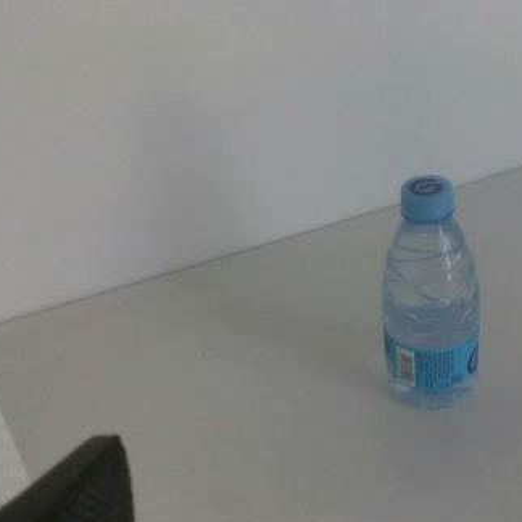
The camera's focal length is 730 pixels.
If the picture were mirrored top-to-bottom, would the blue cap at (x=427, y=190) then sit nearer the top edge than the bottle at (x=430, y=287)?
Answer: no
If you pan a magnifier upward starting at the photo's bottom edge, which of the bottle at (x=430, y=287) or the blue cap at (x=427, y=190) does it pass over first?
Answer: the bottle
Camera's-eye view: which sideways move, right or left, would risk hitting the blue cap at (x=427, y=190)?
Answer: right
